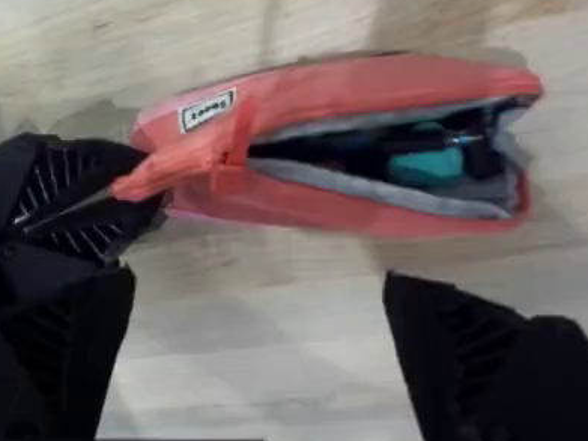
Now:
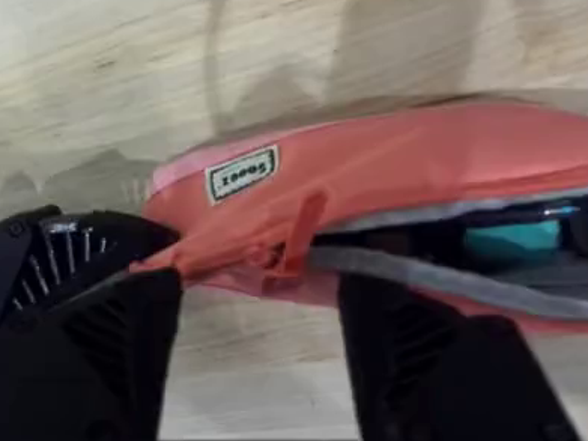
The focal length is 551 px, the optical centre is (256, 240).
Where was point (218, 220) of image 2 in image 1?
[184, 141]
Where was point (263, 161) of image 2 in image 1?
[224, 99]
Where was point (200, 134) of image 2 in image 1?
[178, 85]
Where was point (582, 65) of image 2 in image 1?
[485, 27]
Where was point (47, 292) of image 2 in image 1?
[47, 200]
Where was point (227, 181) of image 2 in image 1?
[195, 116]
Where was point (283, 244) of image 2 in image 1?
[228, 150]
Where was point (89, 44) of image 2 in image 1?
[87, 8]
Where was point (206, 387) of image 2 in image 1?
[183, 310]
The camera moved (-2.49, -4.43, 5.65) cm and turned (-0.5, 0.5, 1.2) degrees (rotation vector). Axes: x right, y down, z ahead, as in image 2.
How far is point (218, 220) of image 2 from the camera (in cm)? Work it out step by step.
In image 1: (184, 141)
Lens distortion: small
Corrected for the turn = (184, 141) rotated by (0.5, -0.5, -1.2) degrees = (177, 137)
Disparity in y = 137 - 220 = -83 px
Pixels from centre = 137 - 240 = -103 px
Depth = (focal length * move down - pixels from centre * move ahead) / disparity = (551 * (-4.43) - (-103) * 5.65) / (-83) = (-2440.93 - (-581.95)) / (-83) = -1858.98 / (-83) = 22.4 cm
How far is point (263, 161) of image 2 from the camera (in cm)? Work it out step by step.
In image 1: (224, 99)
Lens distortion: small
Corrected for the turn = (224, 99) rotated by (0.5, -0.5, -1.2) degrees = (216, 95)
Disparity in y = 95 - 161 = -66 px
Pixels from centre = 95 - 240 = -145 px
Depth = (focal length * move down - pixels from centre * move ahead) / disparity = (551 * (-4.43) - (-145) * 5.65) / (-66) = (-2440.93 - (-819.25)) / (-66) = -1621.68 / (-66) = 24.6 cm
